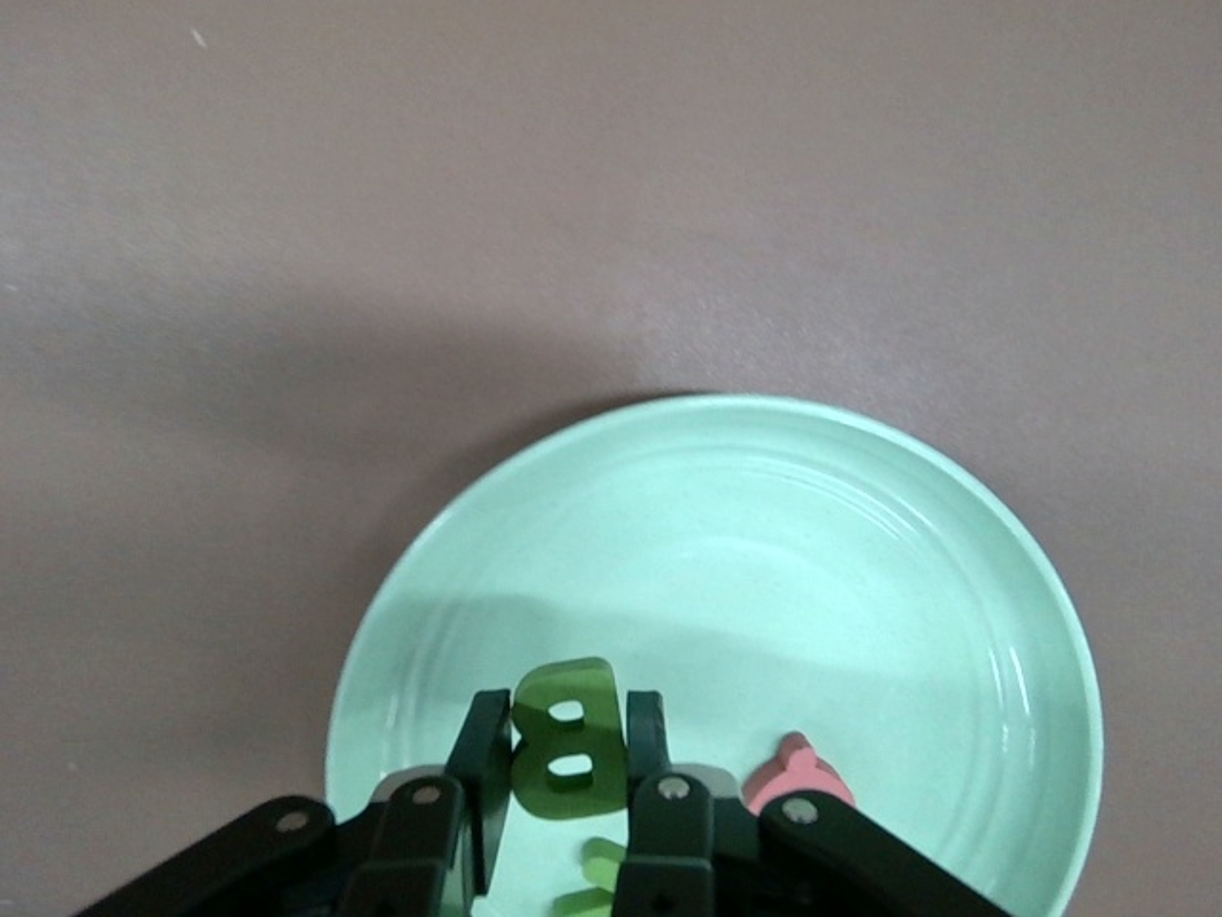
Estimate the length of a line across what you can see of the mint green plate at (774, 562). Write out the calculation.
Physical size ≈ 17.8 cm
Edges: (386, 582), (1095, 685)
Size in the image = sqrt((1095 - 386)^2 + (685 - 582)^2) = 716 px
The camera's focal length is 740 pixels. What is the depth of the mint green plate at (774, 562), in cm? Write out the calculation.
Depth = focal length * physical size / size in the image = 740 * 17.8 / 716 = 18.4 cm
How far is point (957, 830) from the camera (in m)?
0.21
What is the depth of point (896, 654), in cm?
20.4
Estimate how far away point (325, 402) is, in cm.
19.5
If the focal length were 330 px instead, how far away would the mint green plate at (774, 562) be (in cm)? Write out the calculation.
Depth = focal length * physical size / size in the image = 330 * 17.8 / 716 = 8.2 cm
